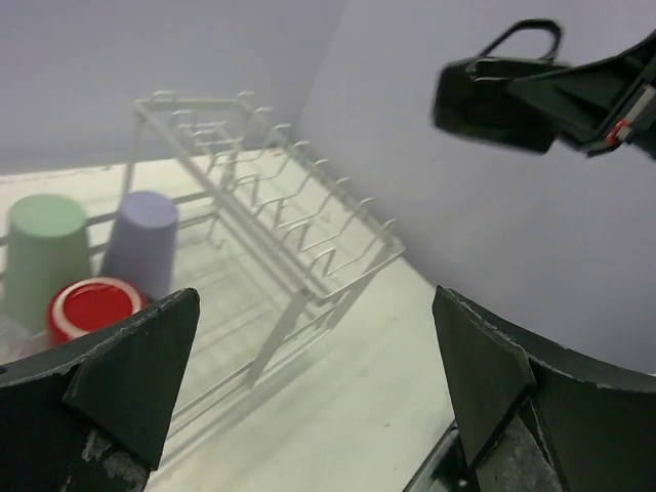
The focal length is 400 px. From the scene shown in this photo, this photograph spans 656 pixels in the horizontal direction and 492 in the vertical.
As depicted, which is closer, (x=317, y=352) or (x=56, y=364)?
(x=56, y=364)

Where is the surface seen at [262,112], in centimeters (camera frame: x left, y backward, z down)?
(16.6, -92.7, -31.9)

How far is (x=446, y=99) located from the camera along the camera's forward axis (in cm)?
36.3

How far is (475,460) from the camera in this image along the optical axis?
10.9 centimetres

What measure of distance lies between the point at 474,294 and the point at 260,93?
64.4 centimetres

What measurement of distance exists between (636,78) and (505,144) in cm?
10.2

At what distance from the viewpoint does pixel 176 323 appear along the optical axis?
127 millimetres

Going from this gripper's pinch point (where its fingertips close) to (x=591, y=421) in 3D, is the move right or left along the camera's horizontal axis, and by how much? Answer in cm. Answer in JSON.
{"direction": "right", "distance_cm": 4.8}

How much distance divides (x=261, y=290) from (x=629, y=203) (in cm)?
62.0

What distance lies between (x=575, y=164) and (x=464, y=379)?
70.9 centimetres

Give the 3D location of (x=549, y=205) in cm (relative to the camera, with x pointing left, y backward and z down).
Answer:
(-39.5, -72.8, -8.0)

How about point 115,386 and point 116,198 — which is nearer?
point 115,386

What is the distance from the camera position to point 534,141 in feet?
1.161

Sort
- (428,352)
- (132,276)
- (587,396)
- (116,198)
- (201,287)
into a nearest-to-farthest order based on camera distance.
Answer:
(587,396) → (132,276) → (201,287) → (116,198) → (428,352)

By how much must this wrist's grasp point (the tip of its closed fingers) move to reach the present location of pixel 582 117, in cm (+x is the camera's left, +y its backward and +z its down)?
(-20.8, -16.9, -13.0)

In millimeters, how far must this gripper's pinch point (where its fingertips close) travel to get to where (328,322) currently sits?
419

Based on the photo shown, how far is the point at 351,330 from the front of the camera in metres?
0.670

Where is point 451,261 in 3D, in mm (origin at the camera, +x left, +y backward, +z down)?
(-258, -881, 28)

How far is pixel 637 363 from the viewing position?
0.702 m

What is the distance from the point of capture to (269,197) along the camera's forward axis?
83.5 cm

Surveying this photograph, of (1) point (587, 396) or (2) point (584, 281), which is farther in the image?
(2) point (584, 281)

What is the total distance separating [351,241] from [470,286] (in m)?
0.279

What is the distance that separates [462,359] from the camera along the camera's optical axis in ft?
0.388

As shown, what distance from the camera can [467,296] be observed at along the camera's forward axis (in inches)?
34.50

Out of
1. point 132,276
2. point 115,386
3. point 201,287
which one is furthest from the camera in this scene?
point 201,287

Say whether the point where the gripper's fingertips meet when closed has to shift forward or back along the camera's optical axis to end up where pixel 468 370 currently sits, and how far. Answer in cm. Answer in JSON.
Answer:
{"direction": "back", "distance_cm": 3.5}

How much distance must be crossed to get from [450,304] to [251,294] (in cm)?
53.1
